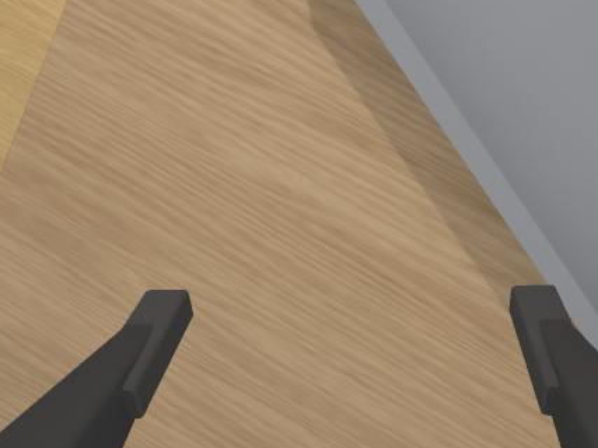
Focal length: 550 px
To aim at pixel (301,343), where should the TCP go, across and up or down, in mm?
Left 25 millimeters, then down 74 millimeters
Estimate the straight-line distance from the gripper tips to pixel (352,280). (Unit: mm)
88 millimeters
